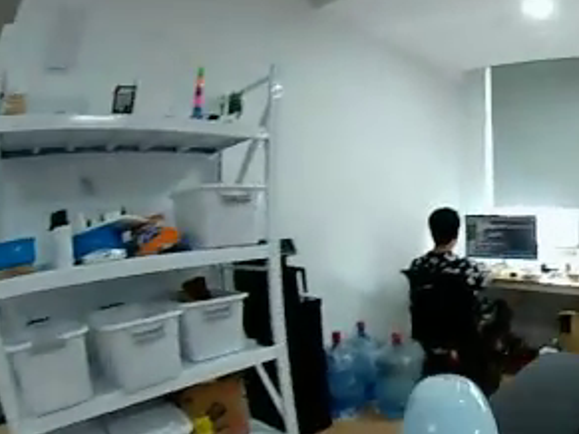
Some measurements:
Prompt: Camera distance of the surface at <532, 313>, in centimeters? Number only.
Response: 260.0

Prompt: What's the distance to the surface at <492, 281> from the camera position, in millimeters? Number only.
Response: 2403

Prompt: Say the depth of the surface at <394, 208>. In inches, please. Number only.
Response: 112.0

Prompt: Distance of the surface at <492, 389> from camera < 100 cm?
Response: No.

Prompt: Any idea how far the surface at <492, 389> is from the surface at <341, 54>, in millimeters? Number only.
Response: 2311

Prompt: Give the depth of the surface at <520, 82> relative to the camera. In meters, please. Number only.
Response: 2.930

